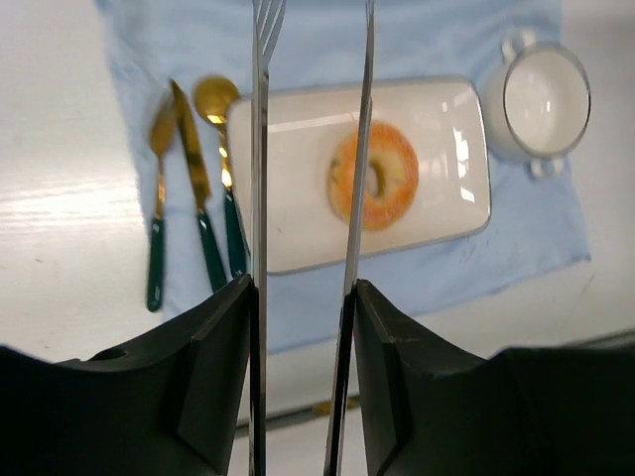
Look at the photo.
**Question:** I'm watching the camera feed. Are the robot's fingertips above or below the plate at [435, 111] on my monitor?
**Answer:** below

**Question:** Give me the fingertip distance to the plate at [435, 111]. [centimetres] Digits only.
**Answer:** 30.1

